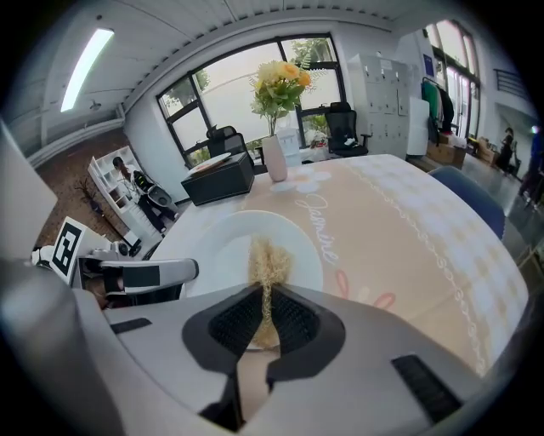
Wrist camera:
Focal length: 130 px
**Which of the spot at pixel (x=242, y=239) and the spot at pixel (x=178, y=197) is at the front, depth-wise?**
the spot at pixel (x=242, y=239)

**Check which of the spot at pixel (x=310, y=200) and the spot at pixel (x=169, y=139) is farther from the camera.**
the spot at pixel (x=169, y=139)

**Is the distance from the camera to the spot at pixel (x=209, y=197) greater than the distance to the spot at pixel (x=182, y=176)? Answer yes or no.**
no

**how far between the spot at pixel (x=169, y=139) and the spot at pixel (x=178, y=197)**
1.335 m

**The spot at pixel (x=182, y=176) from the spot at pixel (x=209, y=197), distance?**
2.841 m

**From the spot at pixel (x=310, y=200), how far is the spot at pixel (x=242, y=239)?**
0.176 m

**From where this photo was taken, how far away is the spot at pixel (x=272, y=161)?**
0.339 m

